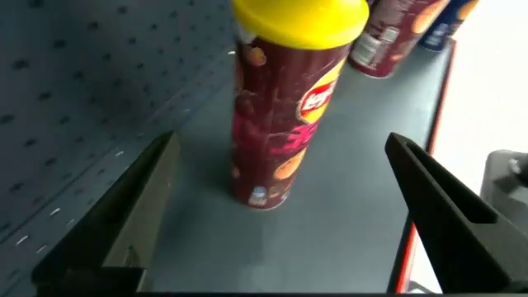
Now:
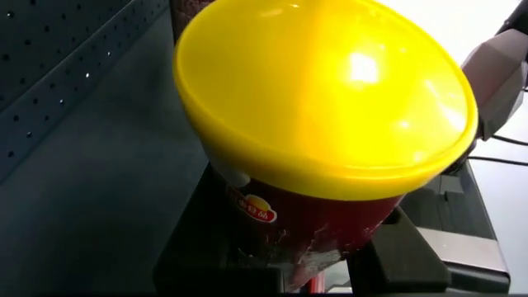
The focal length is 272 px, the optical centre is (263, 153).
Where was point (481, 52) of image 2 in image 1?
out of view
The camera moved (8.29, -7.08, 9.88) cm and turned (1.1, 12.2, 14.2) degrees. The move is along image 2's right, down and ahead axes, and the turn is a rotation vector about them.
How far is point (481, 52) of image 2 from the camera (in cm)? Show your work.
In image 1: out of view, so can't triangulate
Estimated depth ≈ 39.1 cm
